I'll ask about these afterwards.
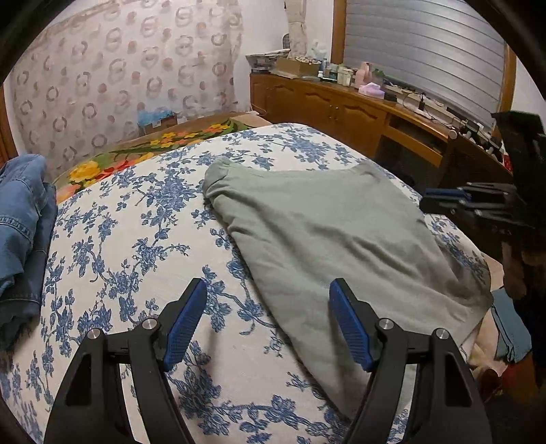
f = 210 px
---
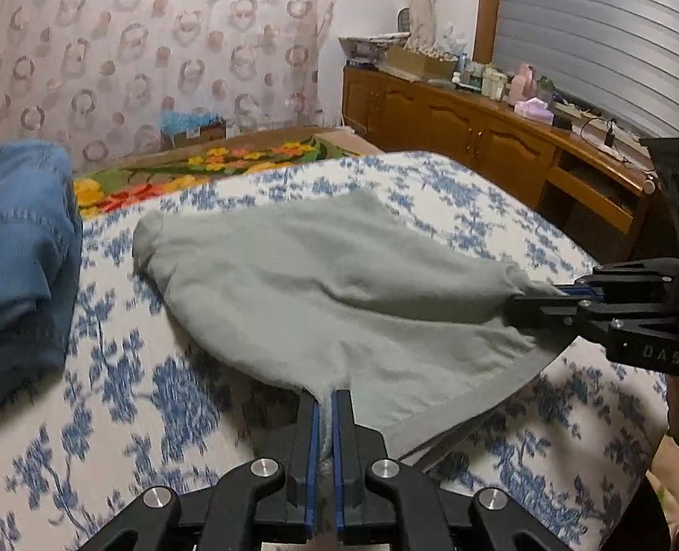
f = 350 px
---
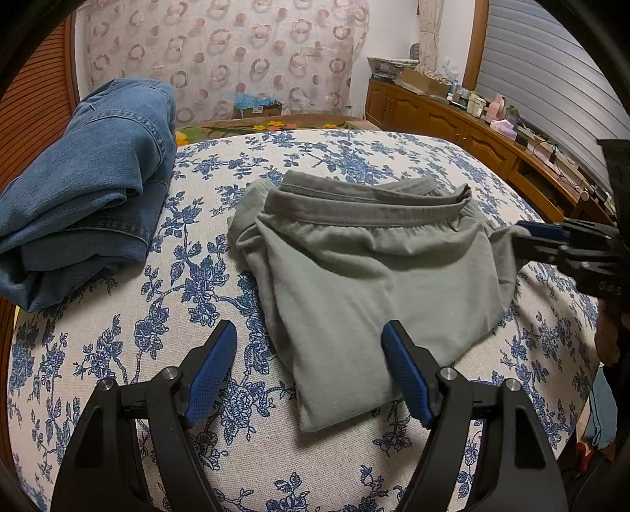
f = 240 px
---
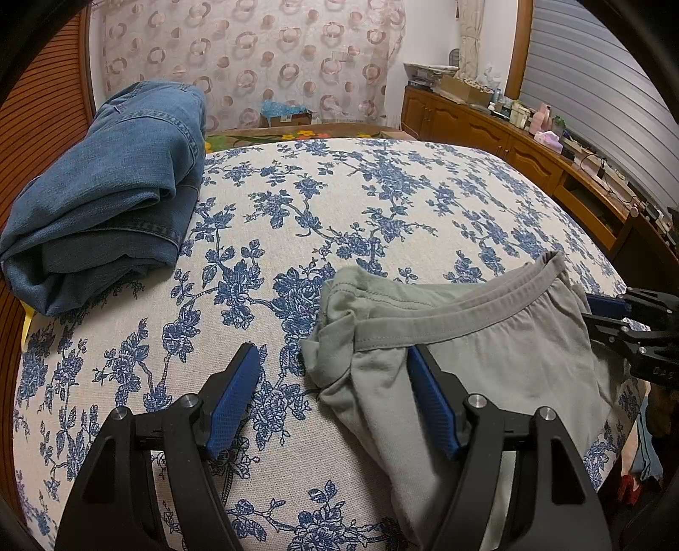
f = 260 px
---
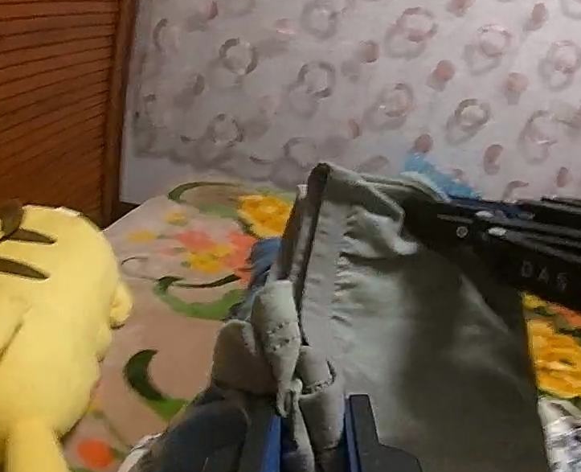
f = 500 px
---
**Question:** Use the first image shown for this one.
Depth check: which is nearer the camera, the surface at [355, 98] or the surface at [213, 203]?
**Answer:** surface at [213, 203]

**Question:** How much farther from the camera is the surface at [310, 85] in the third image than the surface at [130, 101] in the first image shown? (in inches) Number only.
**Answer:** 13.2

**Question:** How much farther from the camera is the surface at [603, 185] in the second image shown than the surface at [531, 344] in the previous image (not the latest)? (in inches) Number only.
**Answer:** 35.0

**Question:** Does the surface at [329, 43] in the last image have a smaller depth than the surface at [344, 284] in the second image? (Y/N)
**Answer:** N.

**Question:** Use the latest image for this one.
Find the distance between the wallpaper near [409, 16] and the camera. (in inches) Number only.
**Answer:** 70.1

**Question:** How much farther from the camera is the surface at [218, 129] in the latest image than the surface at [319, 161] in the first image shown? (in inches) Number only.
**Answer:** 70.0

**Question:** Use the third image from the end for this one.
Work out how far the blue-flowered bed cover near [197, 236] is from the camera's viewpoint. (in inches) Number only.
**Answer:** 6.5

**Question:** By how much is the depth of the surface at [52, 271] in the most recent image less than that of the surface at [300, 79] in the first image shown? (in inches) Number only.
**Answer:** 31.7

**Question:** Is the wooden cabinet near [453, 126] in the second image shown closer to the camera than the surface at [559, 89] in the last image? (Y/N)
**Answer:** Y.

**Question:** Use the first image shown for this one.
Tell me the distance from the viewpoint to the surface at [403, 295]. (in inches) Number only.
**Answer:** 5.8

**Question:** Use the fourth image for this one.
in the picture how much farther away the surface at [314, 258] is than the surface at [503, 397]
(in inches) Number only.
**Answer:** 2.7

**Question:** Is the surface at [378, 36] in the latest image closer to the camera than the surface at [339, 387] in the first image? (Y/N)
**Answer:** N.

